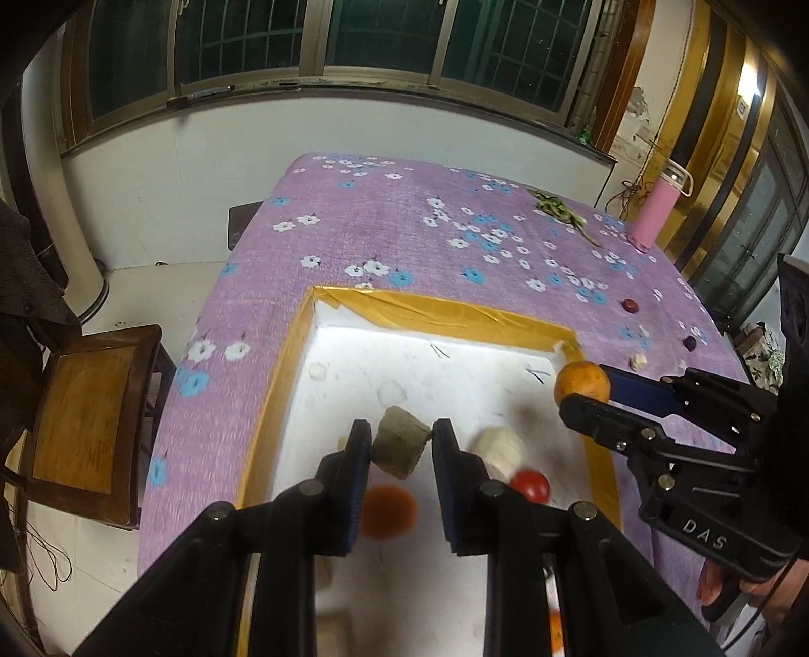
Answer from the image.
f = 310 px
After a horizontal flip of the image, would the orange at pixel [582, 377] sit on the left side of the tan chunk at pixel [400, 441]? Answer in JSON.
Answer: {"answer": "yes"}
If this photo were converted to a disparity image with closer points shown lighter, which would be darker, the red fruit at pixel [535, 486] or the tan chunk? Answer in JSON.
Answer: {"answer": "the red fruit"}
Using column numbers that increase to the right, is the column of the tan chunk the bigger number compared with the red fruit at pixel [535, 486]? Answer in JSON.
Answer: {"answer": "no"}
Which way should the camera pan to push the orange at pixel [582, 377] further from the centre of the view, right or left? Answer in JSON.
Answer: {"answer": "left"}
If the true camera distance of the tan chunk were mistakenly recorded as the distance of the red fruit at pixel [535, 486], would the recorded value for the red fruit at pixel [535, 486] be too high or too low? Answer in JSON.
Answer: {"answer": "too low"}
